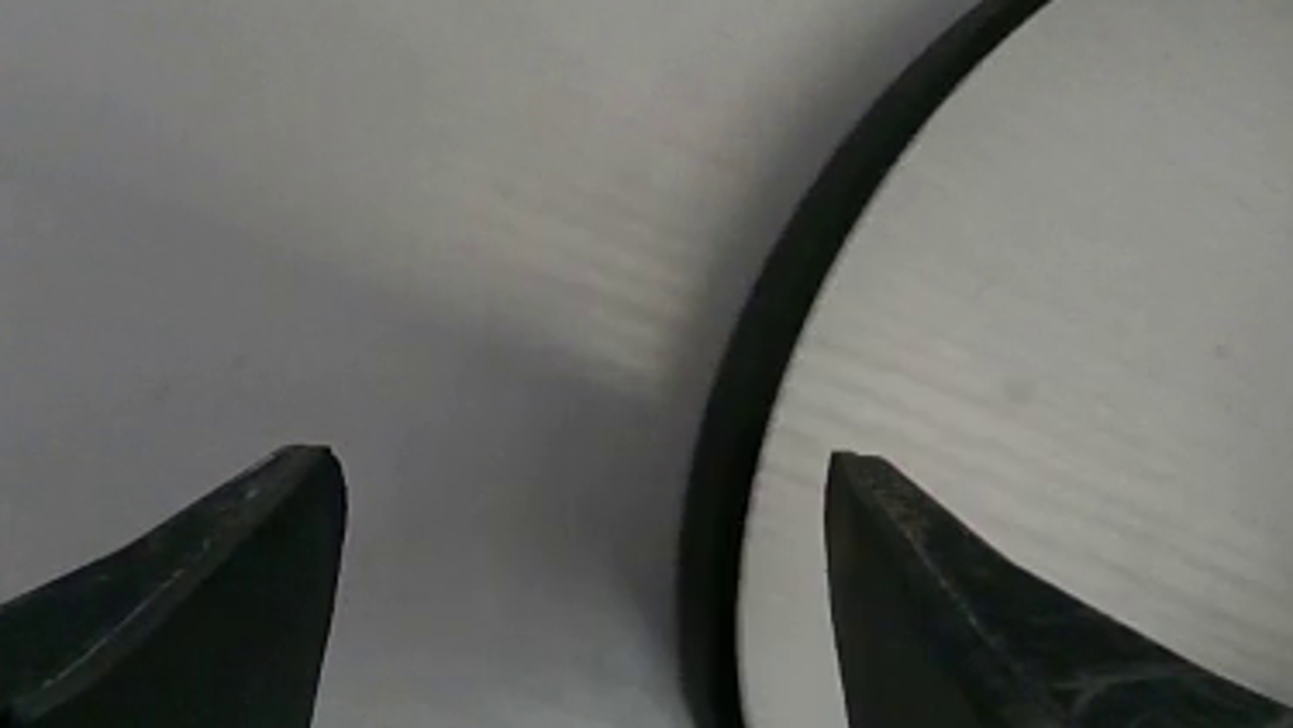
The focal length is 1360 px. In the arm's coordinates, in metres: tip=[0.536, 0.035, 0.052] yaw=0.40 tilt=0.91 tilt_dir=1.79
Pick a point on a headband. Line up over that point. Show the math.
Headband: pixel (743, 491)
Where the gripper would land: (538, 460)
Gap right in the image ≈ 0.027 m
Gap up in the image ≈ -0.004 m
Image right, in the arm's axes = (cos(yaw), sin(yaw)) = (cos(0.40), sin(0.40)) = (0.921, 0.389)
Image up, in the arm's axes = (-sin(yaw), cos(yaw)) = (-0.389, 0.921)
Move = gap right · image right + gap up · image up = 0.027 · (0.921, 0.389) + (-0.004) · (-0.389, 0.921) = (0.026, 0.007) m
Goal = tip + move = (0.536, 0.035) + (0.026, 0.007) = (0.562, 0.042) m
Distance to move = √(0.026² + 0.007²) = 0.027 m
Lined up before the move (within 0.02 m)? 0.027 ≥ 0.02, so no
